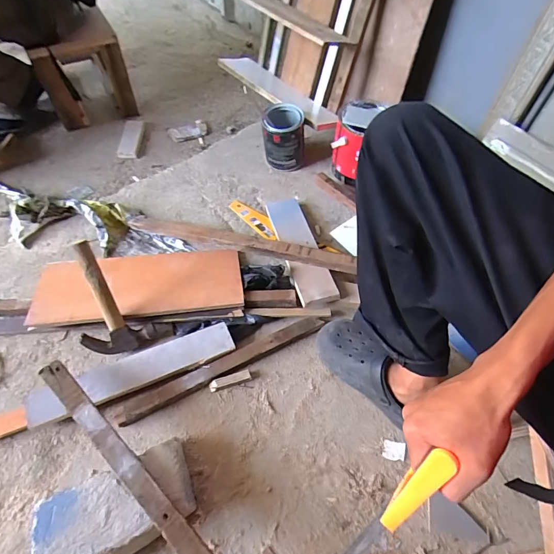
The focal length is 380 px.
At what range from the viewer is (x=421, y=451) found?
1.000 ft

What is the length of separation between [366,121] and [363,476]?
0.789 meters

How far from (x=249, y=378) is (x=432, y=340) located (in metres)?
0.346

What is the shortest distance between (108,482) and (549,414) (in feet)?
1.947

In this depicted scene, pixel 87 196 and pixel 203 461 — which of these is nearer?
pixel 203 461

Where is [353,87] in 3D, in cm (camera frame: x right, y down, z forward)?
(22.1, -52.2, 108.3)

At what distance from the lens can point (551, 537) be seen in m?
0.516

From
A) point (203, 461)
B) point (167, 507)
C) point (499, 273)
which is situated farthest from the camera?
point (203, 461)

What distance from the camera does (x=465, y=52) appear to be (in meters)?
1.027

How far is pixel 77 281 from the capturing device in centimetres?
78.4

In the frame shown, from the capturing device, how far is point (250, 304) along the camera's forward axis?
785 millimetres

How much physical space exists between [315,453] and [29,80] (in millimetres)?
1215

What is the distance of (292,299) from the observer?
783mm

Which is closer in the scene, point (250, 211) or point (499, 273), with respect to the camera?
point (499, 273)

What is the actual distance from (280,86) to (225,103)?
243 mm

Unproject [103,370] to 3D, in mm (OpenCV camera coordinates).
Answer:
(-311, 174, 696)

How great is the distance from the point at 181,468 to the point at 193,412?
12.2cm

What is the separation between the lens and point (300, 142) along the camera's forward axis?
3.274 ft

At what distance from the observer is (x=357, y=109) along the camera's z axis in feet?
3.112

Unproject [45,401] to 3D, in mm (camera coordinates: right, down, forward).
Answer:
(-388, 216, 654)

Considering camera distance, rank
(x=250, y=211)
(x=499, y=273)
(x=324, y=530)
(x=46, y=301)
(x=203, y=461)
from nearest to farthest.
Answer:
1. (x=499, y=273)
2. (x=324, y=530)
3. (x=203, y=461)
4. (x=46, y=301)
5. (x=250, y=211)

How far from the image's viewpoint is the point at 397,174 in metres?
0.439

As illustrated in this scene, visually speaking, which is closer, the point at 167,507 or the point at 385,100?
the point at 167,507
